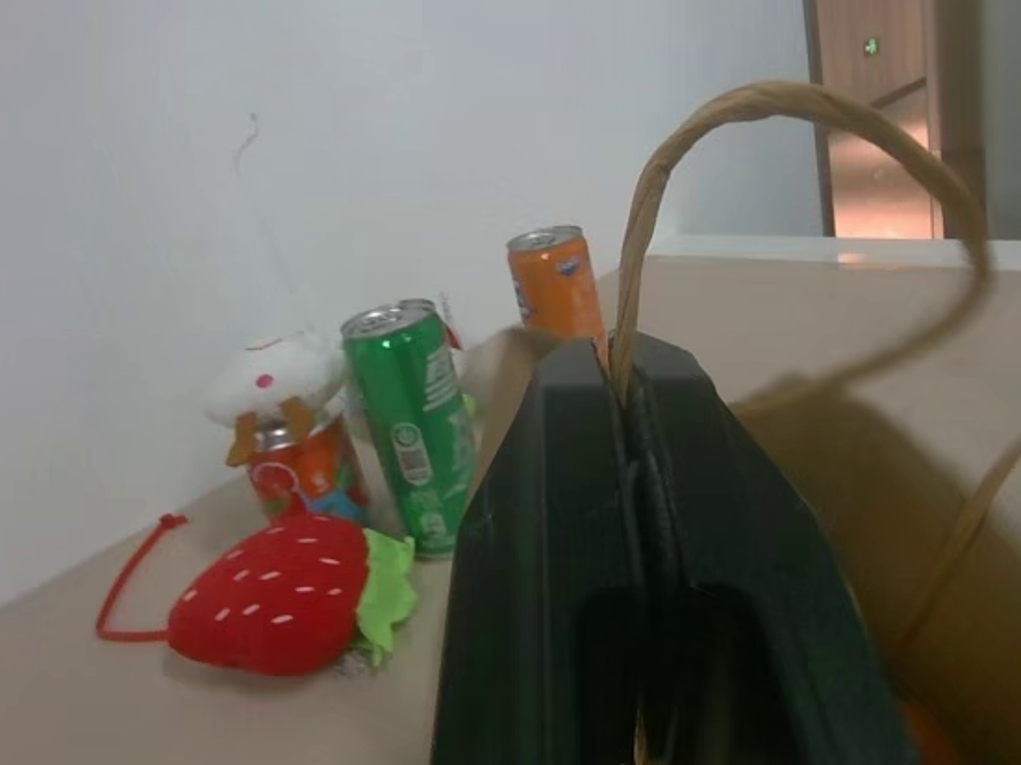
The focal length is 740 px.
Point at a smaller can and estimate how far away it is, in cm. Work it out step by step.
Location: (312, 473)
Opposite edges: (249, 470), (358, 470)
Apparent span = 358 − 249 = 109 px
Actual span ≈ 6.2 cm
Depth = focal length × actual span / apparent span = 740 × 6.2 / 109 = 42.1 cm
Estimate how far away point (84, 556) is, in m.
0.50
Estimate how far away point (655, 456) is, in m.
0.07
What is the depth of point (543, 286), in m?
0.50
